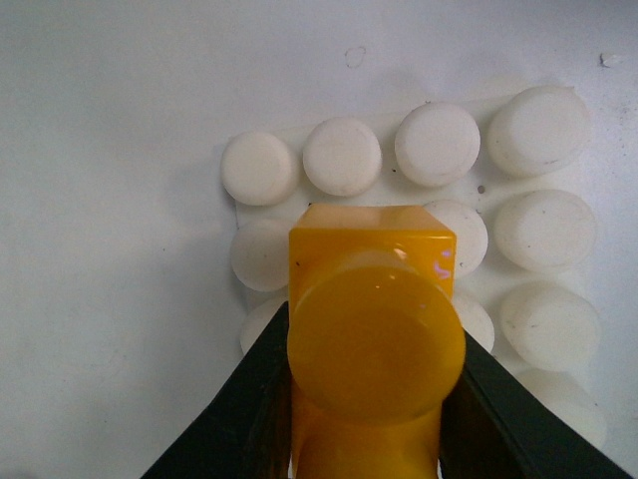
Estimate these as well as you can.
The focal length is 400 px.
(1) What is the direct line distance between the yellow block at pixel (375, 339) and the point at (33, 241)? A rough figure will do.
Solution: 19 centimeters
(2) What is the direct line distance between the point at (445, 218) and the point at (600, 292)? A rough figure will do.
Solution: 7 centimeters
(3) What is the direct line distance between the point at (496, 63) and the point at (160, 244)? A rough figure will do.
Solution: 15 centimeters
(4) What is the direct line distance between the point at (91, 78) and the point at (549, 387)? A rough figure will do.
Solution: 22 centimeters
